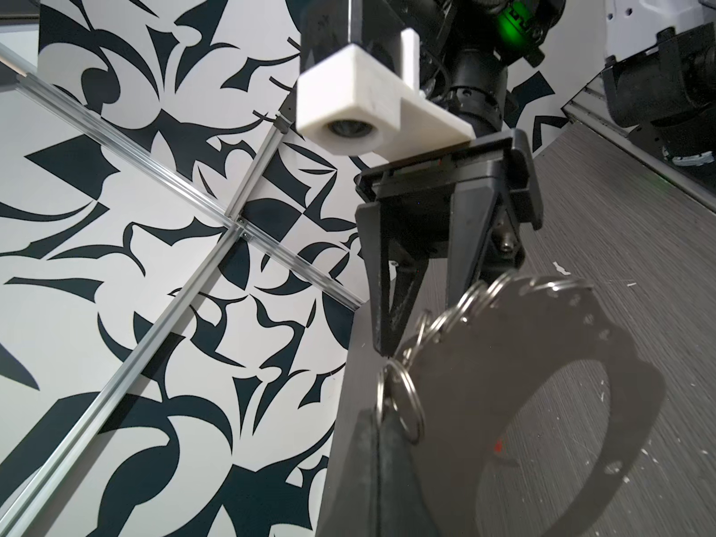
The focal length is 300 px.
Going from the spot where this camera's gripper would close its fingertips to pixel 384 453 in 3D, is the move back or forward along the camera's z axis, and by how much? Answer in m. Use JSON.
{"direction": "back", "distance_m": 0.022}

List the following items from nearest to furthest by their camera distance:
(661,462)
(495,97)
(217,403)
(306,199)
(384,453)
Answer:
1. (384,453)
2. (495,97)
3. (661,462)
4. (217,403)
5. (306,199)

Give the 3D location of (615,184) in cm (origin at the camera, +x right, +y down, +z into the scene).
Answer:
(37.0, -11.2, 40.4)

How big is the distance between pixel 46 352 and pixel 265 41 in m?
0.631

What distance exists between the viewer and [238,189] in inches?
30.82

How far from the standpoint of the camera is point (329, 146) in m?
0.124

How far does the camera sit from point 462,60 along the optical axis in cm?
19.1

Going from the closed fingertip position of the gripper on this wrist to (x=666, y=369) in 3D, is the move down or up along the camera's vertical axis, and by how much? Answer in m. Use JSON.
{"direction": "down", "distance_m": 0.041}

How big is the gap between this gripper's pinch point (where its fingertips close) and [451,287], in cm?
6.9

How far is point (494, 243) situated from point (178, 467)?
621 mm

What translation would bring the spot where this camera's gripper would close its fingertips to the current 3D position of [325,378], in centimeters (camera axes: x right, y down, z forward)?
(-8.7, 22.0, 70.3)

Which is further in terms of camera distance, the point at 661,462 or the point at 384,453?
the point at 661,462

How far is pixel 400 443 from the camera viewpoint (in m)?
0.078

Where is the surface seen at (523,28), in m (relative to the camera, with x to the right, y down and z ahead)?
(0.111, -0.150, 0.188)

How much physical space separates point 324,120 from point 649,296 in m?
0.389

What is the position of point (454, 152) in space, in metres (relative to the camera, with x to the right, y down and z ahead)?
(0.052, -0.057, 0.154)

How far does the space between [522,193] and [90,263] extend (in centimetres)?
75.4

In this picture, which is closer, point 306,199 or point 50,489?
point 50,489

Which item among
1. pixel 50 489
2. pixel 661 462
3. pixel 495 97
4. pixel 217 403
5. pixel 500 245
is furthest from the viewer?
pixel 217 403

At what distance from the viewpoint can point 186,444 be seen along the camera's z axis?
0.558m

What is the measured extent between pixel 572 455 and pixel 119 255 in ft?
2.671

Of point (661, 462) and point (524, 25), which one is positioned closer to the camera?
point (524, 25)

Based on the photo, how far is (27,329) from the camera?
508mm

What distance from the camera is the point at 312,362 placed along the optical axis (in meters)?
0.802

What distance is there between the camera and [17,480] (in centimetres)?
43.0

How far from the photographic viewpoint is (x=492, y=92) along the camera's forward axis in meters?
0.187

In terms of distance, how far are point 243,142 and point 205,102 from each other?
0.105m
